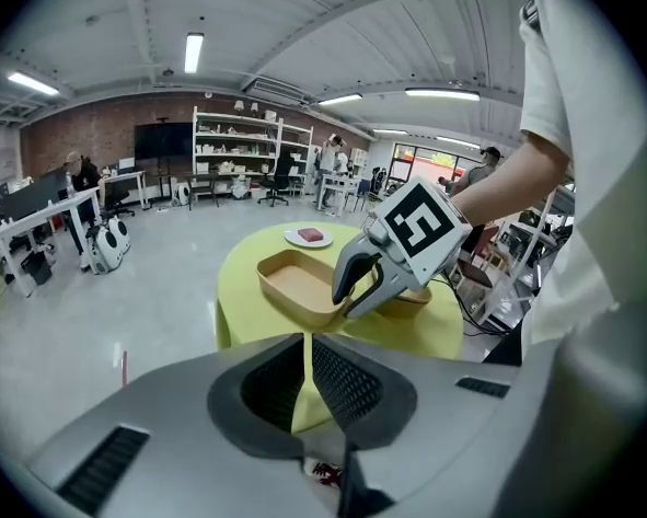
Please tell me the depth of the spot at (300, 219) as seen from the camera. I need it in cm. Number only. 282
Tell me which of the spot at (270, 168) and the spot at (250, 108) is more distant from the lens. spot at (270, 168)
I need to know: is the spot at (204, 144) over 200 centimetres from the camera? yes
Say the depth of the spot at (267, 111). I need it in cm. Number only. 287
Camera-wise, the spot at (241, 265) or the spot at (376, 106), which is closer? spot at (241, 265)
